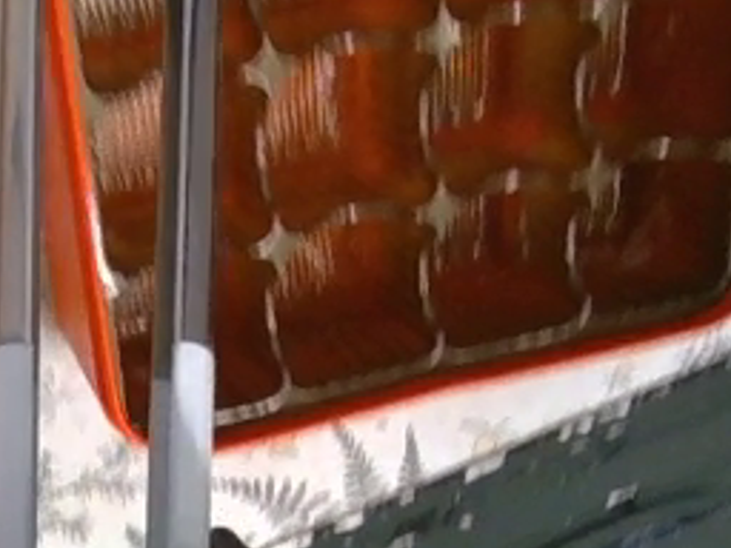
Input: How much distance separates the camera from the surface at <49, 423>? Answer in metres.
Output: Maybe 0.350 m.
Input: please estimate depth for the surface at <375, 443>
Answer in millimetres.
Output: Roughly 403 mm from the viewpoint.
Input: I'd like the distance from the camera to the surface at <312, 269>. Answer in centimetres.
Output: 31.7 cm, roughly.
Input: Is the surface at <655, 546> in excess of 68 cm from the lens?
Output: no
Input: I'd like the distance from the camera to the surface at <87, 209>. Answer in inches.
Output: Around 10.7 in.
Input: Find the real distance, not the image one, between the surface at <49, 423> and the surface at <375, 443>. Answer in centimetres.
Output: Somewhere around 10.9 cm.
